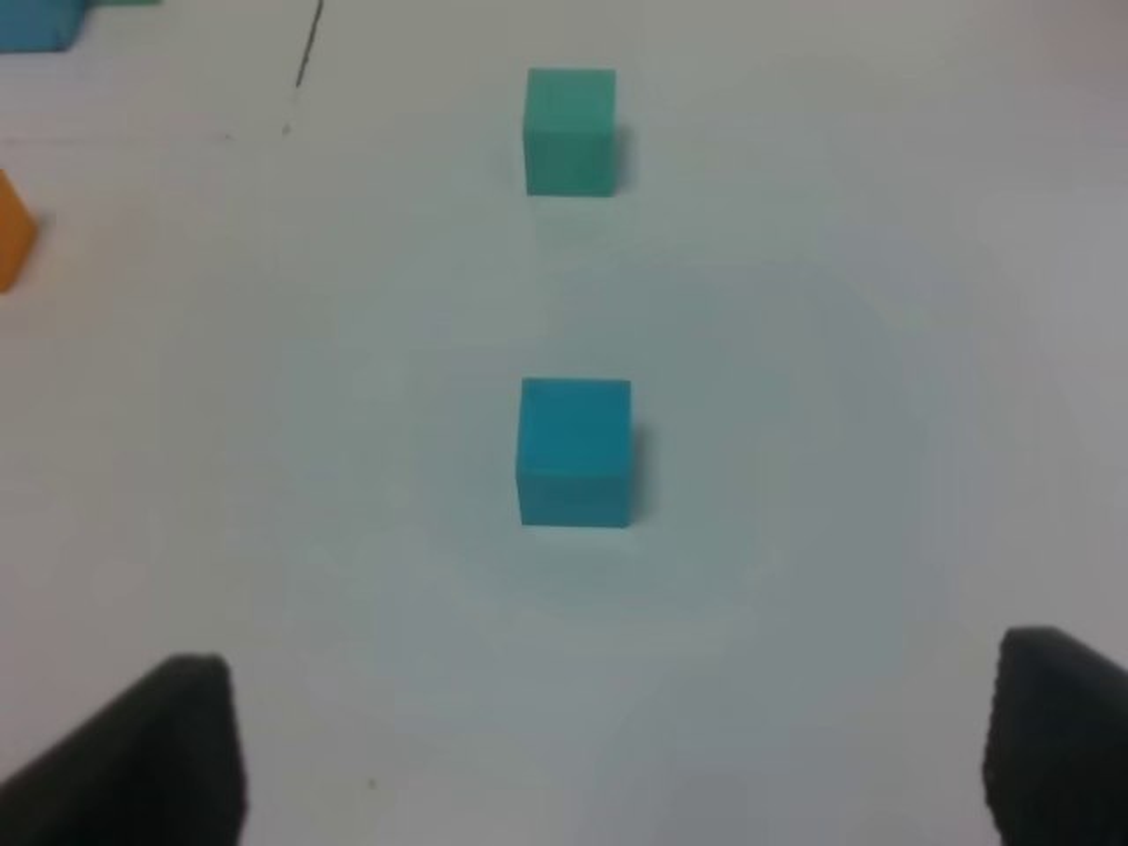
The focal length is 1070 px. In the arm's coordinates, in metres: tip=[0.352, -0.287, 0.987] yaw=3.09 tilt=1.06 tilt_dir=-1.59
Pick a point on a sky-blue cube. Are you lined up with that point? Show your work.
Sky-blue cube: at (575, 450)
Spot straight below the gripper: below the image
Gap right in the image ≈ -0.003 m
Gap up in the image ≈ 0.174 m
Image right, in the arm's axes = (cos(yaw), sin(yaw)) = (cos(3.09), sin(3.09)) = (-0.999, 0.052)
Image up, in the arm's axes = (-sin(yaw), cos(yaw)) = (-0.052, -0.999)
Move = gap right × image right + gap up × image up = -0.003 × (-0.999, 0.052) + 0.174 × (-0.052, -0.999) = (-0.006, -0.174) m
Target = tip + move = (0.352, -0.287) + (-0.006, -0.174) = (0.346, -0.461) m
Length of the move = √((-0.006)² + (-0.174)²) = 0.174 m
Lined up (within 0.02 m)? 0.174 ≥ 0.02, so no
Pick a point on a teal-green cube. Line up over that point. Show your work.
Teal-green cube: at (571, 133)
Spot straight below the gripper: below the image
Gap right in the image ≈ -0.001 m
Gap up in the image ≈ 0.344 m
Image right, in the arm's axes = (cos(yaw), sin(yaw)) = (cos(3.09), sin(3.09)) = (-0.999, 0.052)
Image up, in the arm's axes = (-sin(yaw), cos(yaw)) = (-0.052, -0.999)
Move = gap right × image right + gap up × image up = -0.001 × (-0.999, 0.052) + 0.344 × (-0.052, -0.999) = (-0.017, -0.344) m
Target = tip + move = (0.352, -0.287) + (-0.017, -0.344) = (0.335, -0.631) m
Length of the move = √((-0.017)² + (-0.344)²) = 0.344 m
Lined up already (within 0.02 m)? 0.344 ≥ 0.02, so no
